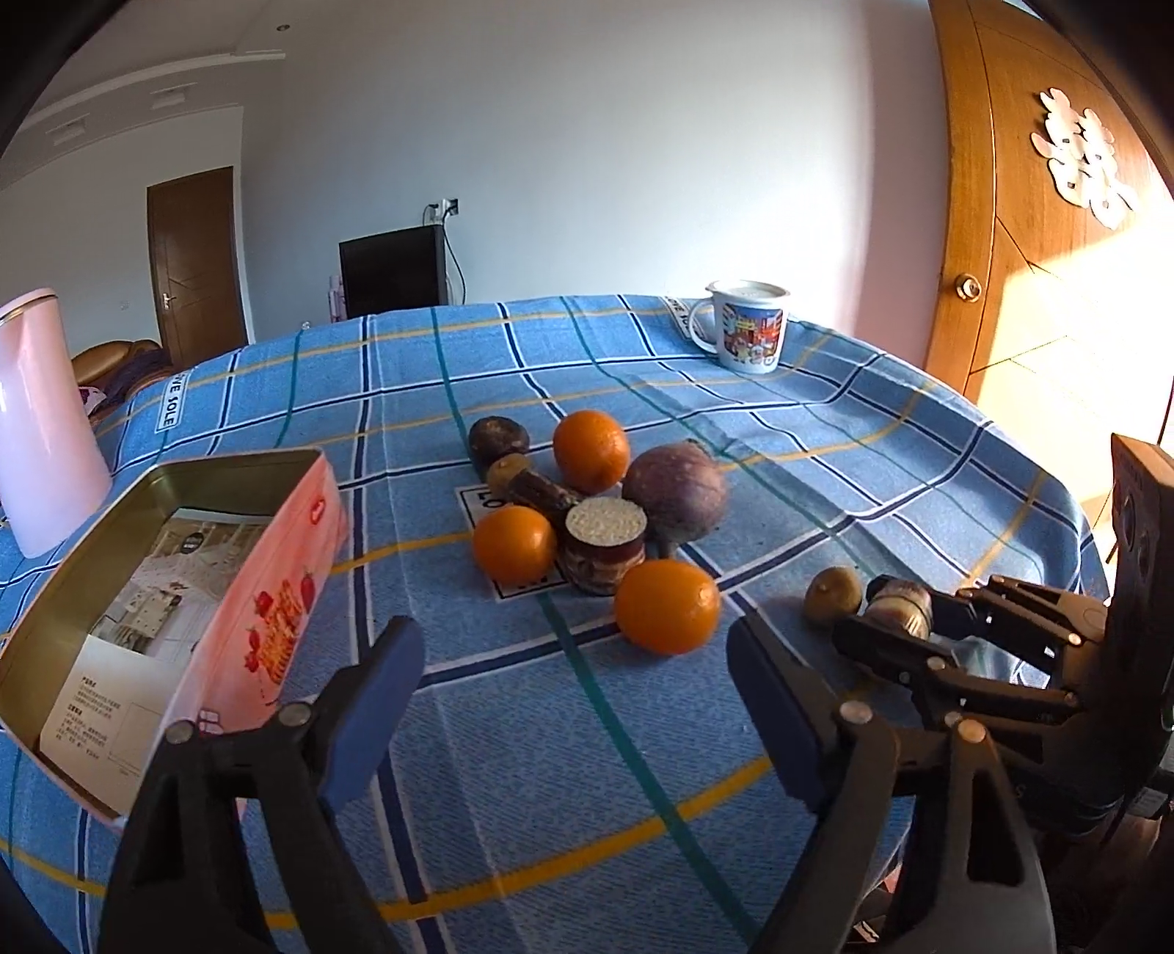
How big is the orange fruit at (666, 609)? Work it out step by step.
Physical size ~ 3.4 cm
Opposite edges: (654, 652), (680, 561)
Apparent size = sqrt((680 - 654)**2 + (652 - 561)**2) = 95 px
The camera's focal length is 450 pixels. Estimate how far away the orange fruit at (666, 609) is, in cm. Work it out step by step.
Distance from the camera = focal length * physical size / apparent size = 450 * 3.4 / 95 = 16.1 cm
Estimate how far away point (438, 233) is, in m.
1.37
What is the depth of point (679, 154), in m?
0.97
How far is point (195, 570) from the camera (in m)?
0.18
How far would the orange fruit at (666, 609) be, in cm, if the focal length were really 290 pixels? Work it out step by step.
Distance from the camera = focal length * physical size / apparent size = 290 * 3.4 / 95 = 10.4 cm
